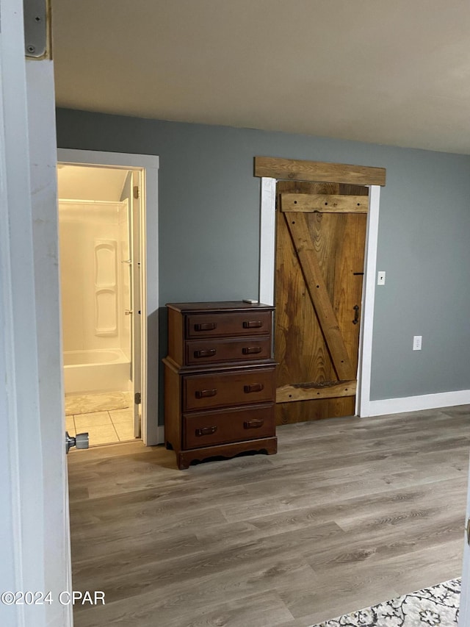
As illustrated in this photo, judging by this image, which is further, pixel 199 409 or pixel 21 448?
pixel 199 409

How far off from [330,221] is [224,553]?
259 centimetres

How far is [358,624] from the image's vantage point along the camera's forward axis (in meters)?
1.73

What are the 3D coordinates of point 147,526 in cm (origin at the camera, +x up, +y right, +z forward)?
(-109, -45, 236)

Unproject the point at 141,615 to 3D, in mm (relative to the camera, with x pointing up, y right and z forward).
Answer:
(-1160, -360, 1770)

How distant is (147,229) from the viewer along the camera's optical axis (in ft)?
10.4

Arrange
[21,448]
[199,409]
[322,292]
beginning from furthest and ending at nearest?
1. [322,292]
2. [199,409]
3. [21,448]

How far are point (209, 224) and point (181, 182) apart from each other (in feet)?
1.15

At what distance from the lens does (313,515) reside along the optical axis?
8.07 ft

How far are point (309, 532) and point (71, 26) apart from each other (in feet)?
8.16

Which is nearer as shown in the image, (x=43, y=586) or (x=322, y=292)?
(x=43, y=586)

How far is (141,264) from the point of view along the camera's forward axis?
332 cm

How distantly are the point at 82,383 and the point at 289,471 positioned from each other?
98.8 inches

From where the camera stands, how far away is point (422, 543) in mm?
2236

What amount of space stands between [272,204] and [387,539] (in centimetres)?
236

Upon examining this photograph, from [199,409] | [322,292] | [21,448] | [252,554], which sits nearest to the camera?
[21,448]

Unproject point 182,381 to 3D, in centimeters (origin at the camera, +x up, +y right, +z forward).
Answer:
(-43, -33, 293)

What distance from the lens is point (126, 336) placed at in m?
5.18

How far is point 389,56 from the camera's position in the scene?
202cm

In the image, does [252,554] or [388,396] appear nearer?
[252,554]

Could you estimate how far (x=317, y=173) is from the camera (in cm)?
361

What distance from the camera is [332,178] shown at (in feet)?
12.0

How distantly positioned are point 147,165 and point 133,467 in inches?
79.6
